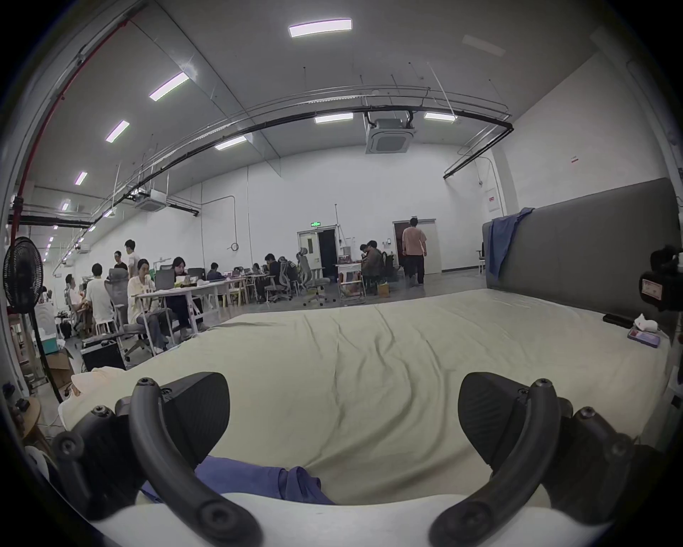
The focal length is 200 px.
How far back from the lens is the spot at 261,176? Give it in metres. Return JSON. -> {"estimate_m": 7.15}
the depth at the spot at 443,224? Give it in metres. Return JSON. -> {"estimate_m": 6.94}
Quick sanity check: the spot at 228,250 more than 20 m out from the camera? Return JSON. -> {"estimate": false}
